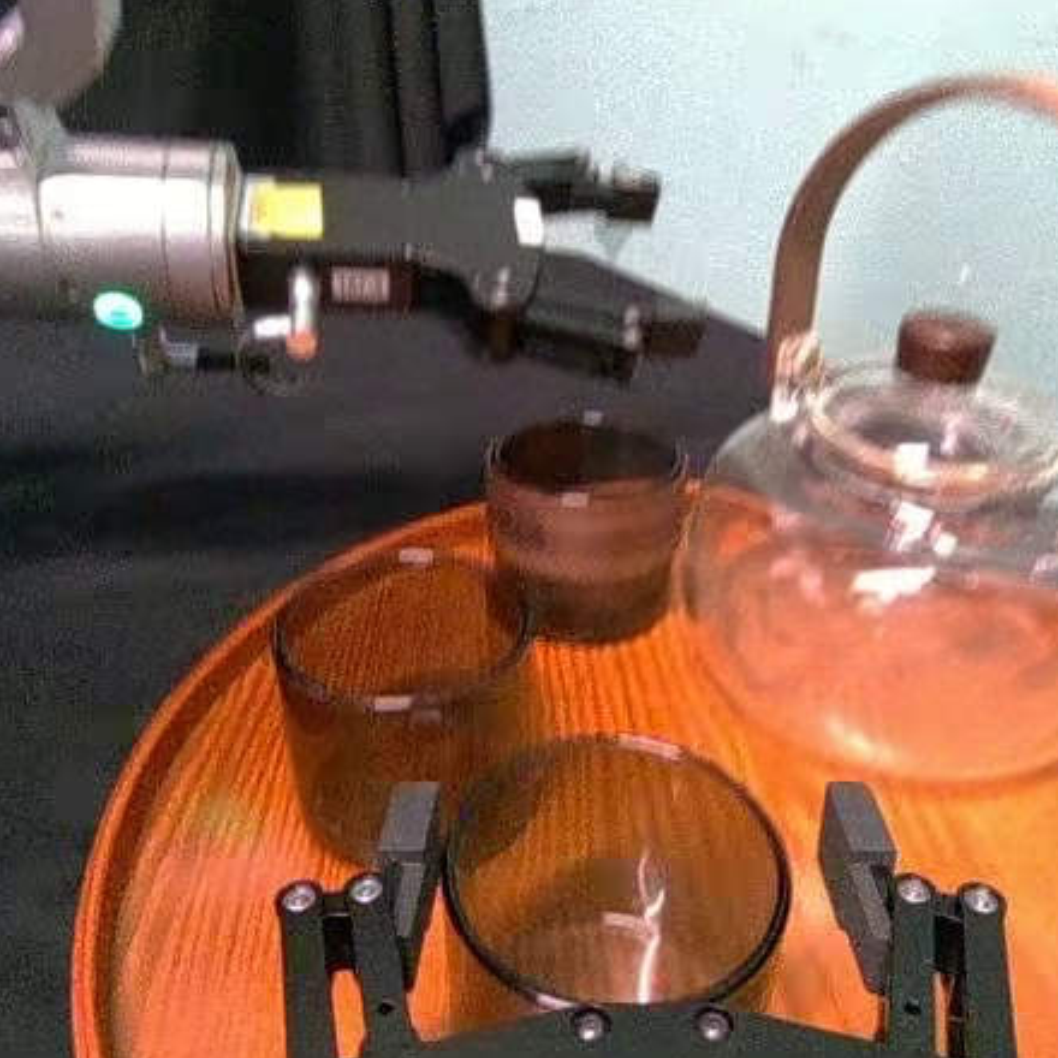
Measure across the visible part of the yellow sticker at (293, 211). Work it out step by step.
Real span ≈ 2.1 cm
Endpoints: (251, 211), (321, 211)
Span in the image = 321 − 251 = 70 px
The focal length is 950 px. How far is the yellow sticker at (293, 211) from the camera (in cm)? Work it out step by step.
Distance from the camera = focal length × real span / span in the image = 950 × 2.1 / 70 = 28.5 cm
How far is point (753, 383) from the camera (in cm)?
56.8
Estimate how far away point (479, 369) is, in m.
0.578
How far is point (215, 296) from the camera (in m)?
0.294
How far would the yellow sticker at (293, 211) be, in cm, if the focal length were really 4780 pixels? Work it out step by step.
Distance from the camera = focal length × real span / span in the image = 4780 × 2.1 / 70 = 143.4 cm
